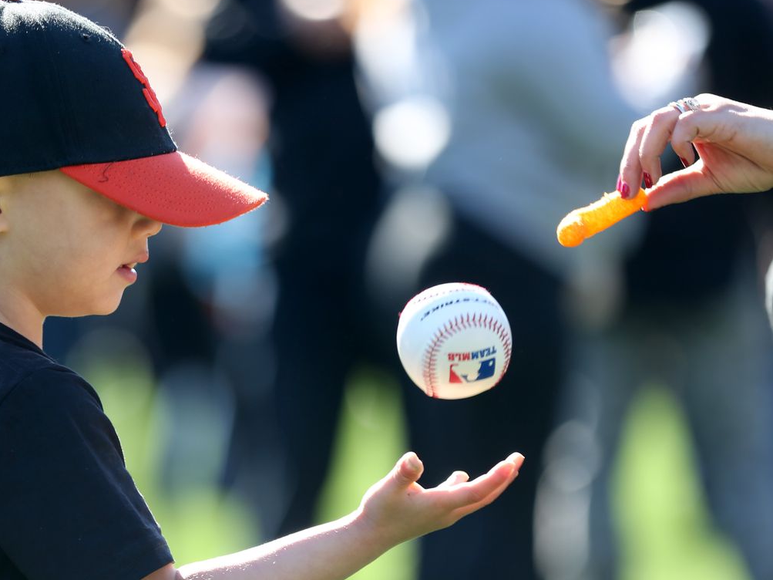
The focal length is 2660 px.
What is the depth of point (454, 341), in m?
5.281
